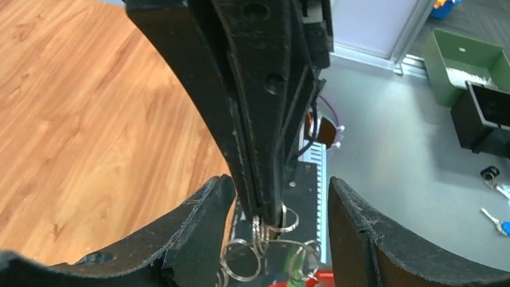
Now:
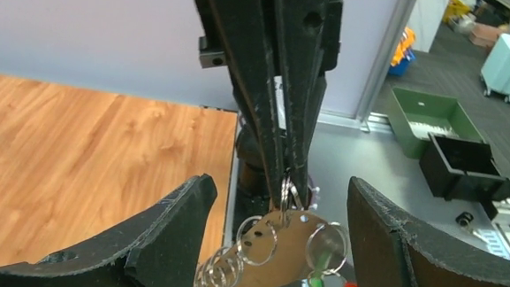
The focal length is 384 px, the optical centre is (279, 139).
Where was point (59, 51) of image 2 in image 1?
out of view
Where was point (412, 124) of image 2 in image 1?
[449, 70]
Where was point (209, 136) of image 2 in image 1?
hidden
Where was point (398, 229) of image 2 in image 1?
on the gripper
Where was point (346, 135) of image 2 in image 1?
[378, 75]
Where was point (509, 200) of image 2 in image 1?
out of view
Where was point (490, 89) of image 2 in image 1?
out of view
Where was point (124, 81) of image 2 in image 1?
hidden
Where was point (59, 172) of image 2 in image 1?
[87, 87]
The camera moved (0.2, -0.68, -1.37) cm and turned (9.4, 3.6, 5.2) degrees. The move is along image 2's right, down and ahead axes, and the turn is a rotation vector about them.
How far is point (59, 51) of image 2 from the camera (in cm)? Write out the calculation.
Match in image 1: out of view, so can't triangulate
Estimated depth ~ 83.7 cm
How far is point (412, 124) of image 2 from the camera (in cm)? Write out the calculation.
Match in image 1: (449, 70)
Lens distortion: small
Corrected for the turn = (449, 70) rotated by (-9.4, -3.6, -5.2) degrees = (414, 121)
Parallax in y = 121 - 124 = -3 px, too small to triangulate
Estimated depth ~ 96.5 cm
